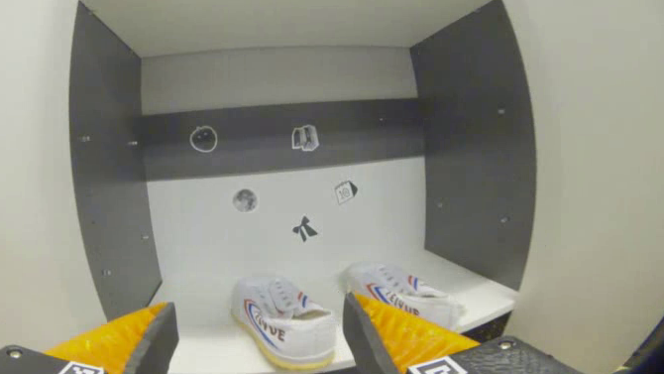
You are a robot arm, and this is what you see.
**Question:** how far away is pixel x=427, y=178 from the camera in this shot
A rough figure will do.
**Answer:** 58 centimetres

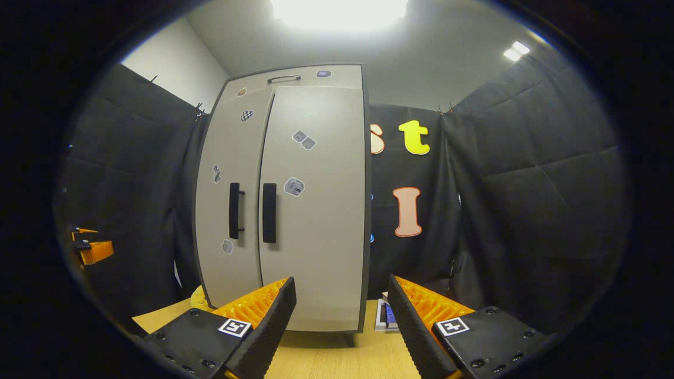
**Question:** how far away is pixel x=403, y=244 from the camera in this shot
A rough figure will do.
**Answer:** 99 centimetres

